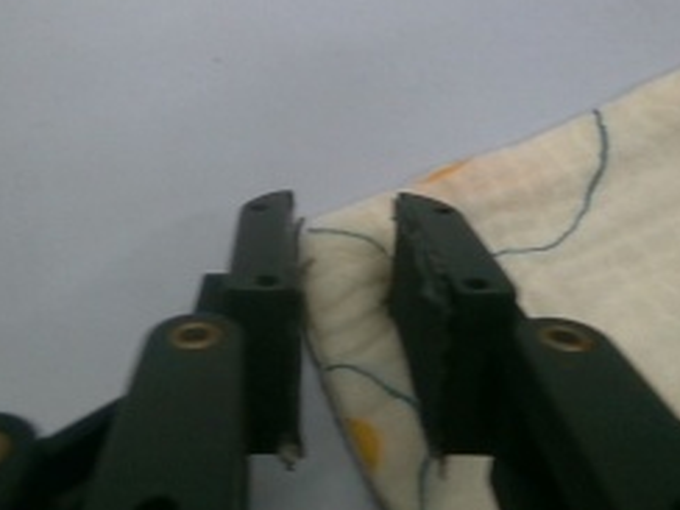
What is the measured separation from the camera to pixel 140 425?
58mm

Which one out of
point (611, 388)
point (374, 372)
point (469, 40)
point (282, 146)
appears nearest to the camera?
point (611, 388)

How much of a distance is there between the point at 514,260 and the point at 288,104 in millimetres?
60

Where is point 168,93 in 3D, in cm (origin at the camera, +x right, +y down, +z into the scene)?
(-3.8, -3.6, 13.3)

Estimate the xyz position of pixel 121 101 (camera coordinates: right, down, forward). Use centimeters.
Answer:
(-4.8, -3.4, 13.0)

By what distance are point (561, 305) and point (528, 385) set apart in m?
0.042

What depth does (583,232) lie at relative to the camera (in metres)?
0.121

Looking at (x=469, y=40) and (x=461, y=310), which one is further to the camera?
(x=469, y=40)

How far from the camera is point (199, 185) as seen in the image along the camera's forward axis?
12.2 cm

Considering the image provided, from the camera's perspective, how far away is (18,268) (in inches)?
4.28

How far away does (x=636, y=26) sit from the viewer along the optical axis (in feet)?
0.521

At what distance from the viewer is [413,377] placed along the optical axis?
0.089 m

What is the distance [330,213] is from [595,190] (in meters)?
0.057

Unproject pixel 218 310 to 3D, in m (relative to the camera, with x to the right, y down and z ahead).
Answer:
(-0.017, 0.008, 0.082)

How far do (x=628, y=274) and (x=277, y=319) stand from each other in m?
0.075

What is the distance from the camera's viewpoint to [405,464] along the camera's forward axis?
0.096m

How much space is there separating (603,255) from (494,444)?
0.054 meters

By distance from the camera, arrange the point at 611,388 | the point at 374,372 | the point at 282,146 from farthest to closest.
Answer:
the point at 282,146, the point at 374,372, the point at 611,388

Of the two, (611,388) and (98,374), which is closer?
(611,388)

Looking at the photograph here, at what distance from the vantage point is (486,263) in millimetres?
83

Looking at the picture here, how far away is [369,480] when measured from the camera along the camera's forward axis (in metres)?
0.099

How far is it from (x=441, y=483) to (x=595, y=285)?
1.76 inches

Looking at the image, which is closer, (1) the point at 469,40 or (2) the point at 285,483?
(2) the point at 285,483
